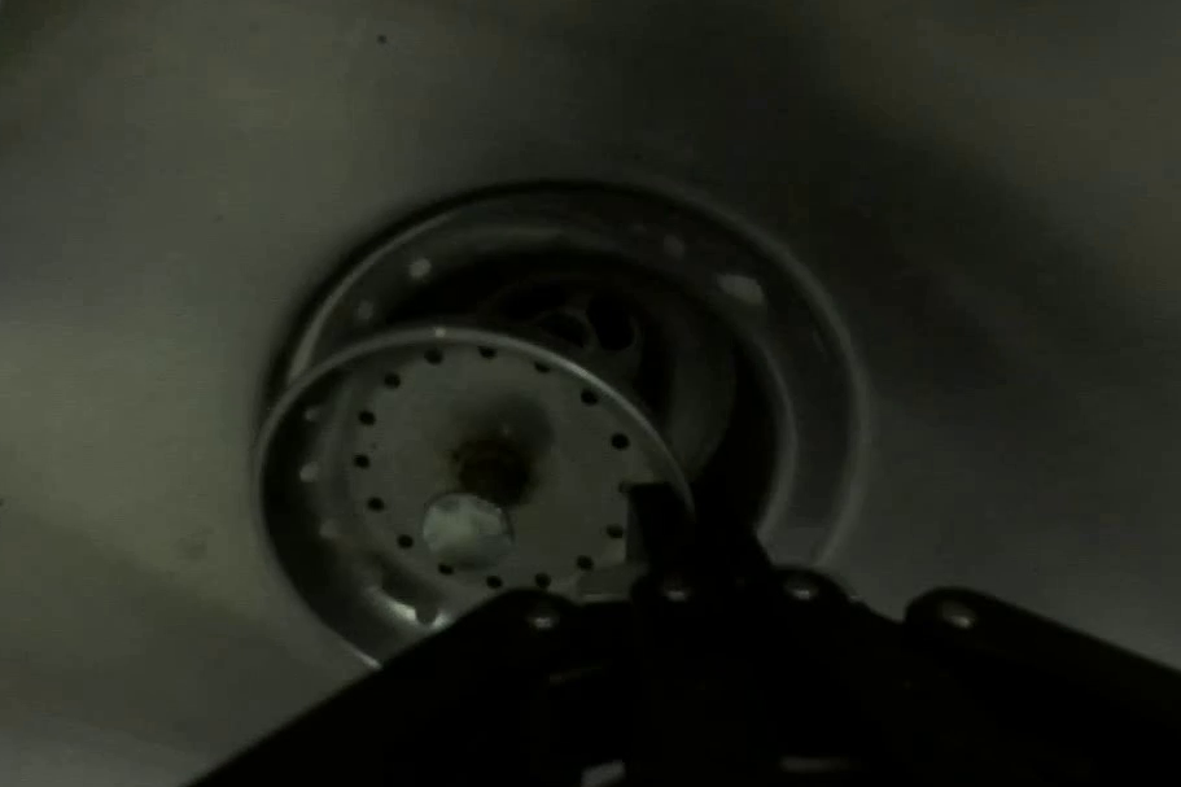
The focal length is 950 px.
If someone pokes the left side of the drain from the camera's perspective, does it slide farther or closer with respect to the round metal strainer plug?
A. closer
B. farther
B.
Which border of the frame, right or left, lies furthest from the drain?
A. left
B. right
A.
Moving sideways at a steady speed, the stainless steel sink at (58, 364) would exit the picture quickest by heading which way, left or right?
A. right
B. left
B.
